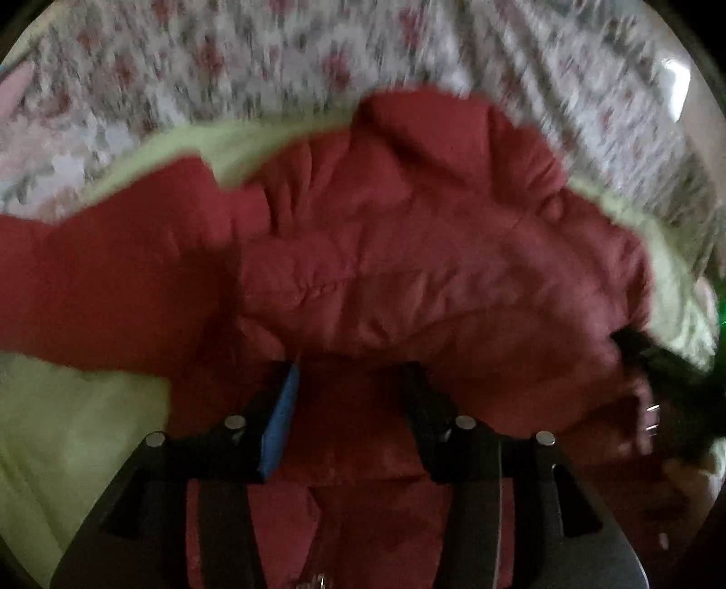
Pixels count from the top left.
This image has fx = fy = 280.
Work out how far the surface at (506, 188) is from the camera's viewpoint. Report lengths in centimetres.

21.6 cm

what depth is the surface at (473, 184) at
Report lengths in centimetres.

21.4 cm

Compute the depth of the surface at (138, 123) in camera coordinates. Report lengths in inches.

9.6 in

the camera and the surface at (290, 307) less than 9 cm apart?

no

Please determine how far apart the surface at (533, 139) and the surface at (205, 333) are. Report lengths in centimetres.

34.5 cm

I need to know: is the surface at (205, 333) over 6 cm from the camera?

yes

